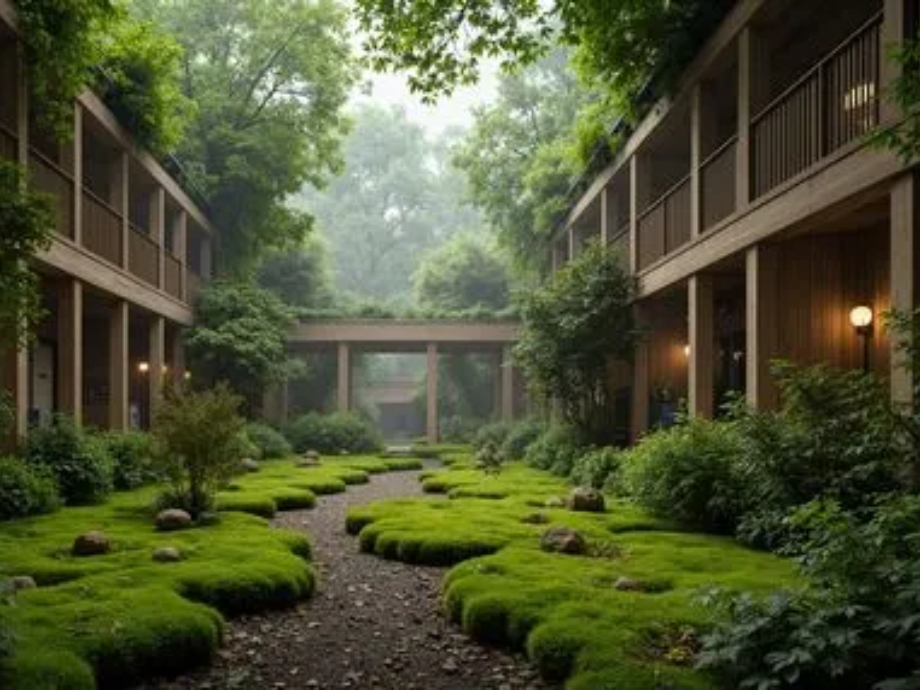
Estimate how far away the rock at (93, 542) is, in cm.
876.6
